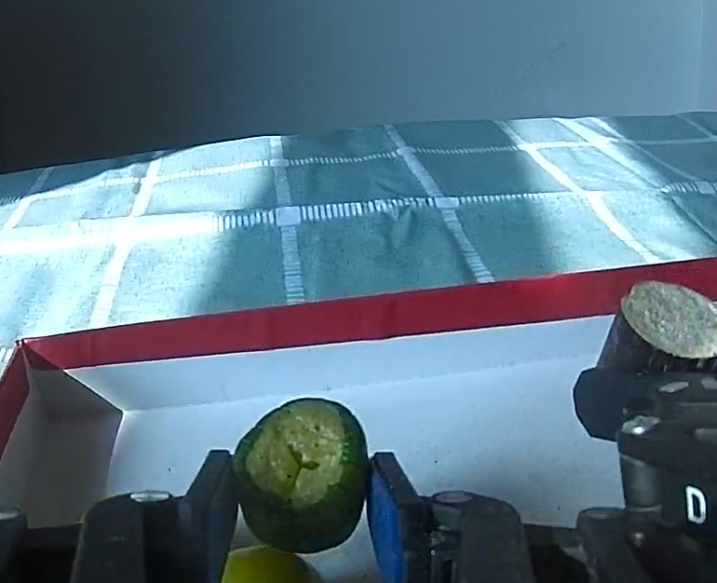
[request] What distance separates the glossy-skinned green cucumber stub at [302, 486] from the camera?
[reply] 13.7 cm
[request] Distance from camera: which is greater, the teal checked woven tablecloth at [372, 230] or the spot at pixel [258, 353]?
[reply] the teal checked woven tablecloth at [372, 230]
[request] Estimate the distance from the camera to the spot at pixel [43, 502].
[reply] 20.2 cm
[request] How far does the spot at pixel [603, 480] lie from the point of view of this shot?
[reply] 20.8 cm
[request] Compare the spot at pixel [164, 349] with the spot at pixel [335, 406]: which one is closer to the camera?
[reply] the spot at pixel [335, 406]
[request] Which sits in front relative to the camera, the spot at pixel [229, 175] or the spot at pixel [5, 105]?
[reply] the spot at pixel [229, 175]
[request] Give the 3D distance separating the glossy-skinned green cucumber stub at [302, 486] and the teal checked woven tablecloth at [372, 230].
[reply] 24.3 cm
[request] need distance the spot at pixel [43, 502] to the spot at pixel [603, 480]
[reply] 18.1 cm
